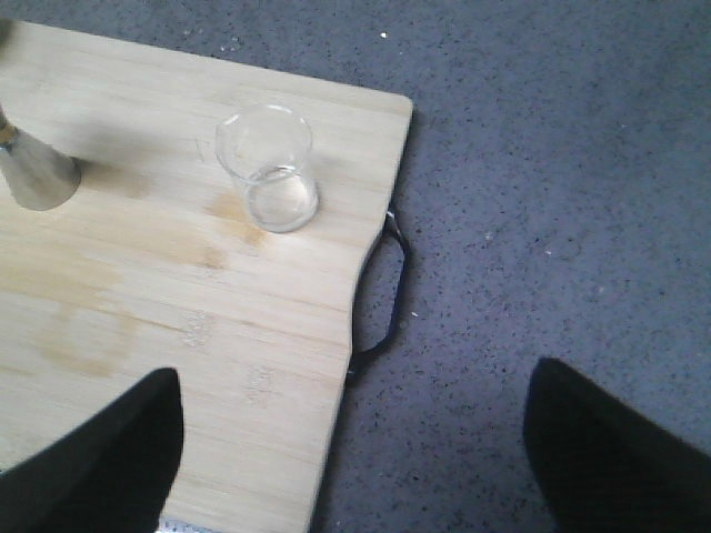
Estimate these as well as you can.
Operator: Point (422, 464) closer than point (559, 244)?
Robot: yes
Operator: what is distance of point (442, 19) to the camera
Reply in plain English.
Robot: Measured from the camera, point (442, 19) is 419 mm away.
Operator: Tell me whether point (350, 87) is closer to the camera than point (146, 370).
Robot: no
Operator: From the camera, how far is point (679, 201)? Reply in plain English.
Robot: Looking through the camera, point (679, 201) is about 352 mm away.
Operator: Please report the distance between the lens and point (183, 283). Reply in plain English.
Robot: Point (183, 283) has a depth from the camera of 309 mm.
